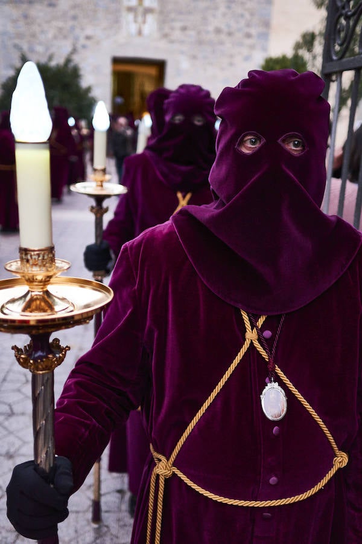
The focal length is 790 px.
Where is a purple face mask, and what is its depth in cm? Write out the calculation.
Location: (271, 131)
Endpoints: (221, 197), (316, 75)
Span in the image = sqrt((316 - 221)^2 + (197 - 75)^2) = 155 px
Actual span ≈ 30.4 cm
Depth = focal length * actual span / span in the image = 790 * 30.4 / 155 = 154.9 cm
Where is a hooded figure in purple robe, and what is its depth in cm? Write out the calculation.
Location: (155, 205)
Endpoints: (131, 511), (185, 84)
Span in the image = sqrt((185 - 131)^2 + (511 - 84)^2) = 430 px
Actual span ≈ 163.4 cm
Depth = focal length * actual span / span in the image = 790 * 163.4 / 430 = 300.2 cm
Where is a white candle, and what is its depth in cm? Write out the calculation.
Location: (32, 158)
Endpoints: (28, 61), (35, 248)
Span in the image = sqrt((35 - 28)^2 + (248 - 61)^2) = 187 px
Actual span ≈ 27.0 cm
Depth = focal length * actual span / span in the image = 790 * 27.0 / 187 = 114.1 cm
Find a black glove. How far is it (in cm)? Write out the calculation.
Location: (39, 498)
Endpoints: (23, 535), (56, 457)
Span in the image = sqrt((56 - 23)^2 + (535 - 457)^2) = 85 px
Actual span ≈ 14.0 cm
Depth = focal length * actual span / span in the image = 790 * 14.0 / 85 = 130.1 cm
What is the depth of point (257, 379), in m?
1.561
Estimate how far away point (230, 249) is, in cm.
157.1
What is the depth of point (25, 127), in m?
1.145
